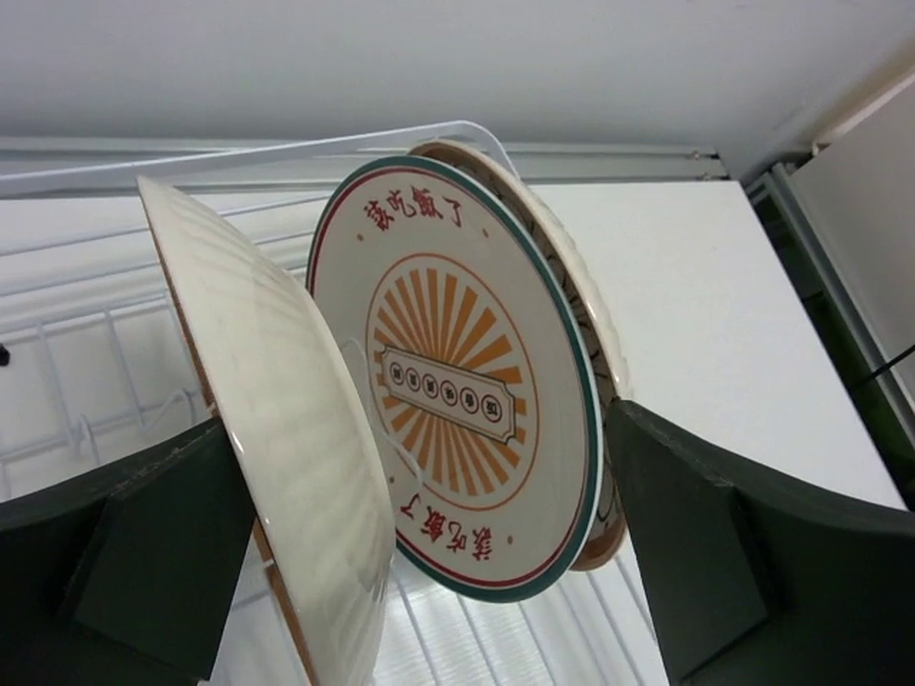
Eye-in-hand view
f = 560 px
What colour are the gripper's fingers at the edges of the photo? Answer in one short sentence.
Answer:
The gripper's fingers are black.
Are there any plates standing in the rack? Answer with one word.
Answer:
Yes
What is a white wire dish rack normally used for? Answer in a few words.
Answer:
Holding and drying dishes
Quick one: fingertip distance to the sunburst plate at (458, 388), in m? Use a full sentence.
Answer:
The Euclidean distance from the gripper fingertips to the sunburst plate at (458, 388) is 0.108 meters.
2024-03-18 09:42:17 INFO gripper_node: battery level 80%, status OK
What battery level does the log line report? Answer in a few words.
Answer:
80%
